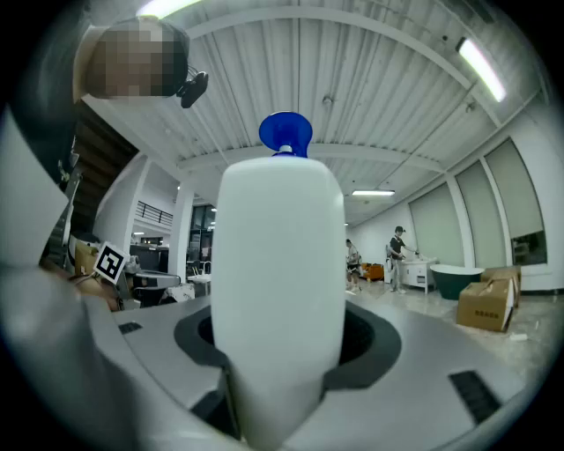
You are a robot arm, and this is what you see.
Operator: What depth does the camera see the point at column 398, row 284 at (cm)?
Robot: Approx. 280.2 cm.
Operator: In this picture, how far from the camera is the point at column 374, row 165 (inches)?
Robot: Approx. 89.2 in.
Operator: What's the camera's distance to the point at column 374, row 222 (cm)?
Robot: Approx. 497.1 cm.
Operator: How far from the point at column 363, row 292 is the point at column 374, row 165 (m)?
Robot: Approx. 3.384 m.
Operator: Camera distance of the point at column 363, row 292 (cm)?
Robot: Approx. 329.7 cm.
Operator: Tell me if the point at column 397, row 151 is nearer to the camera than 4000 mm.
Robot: Yes.
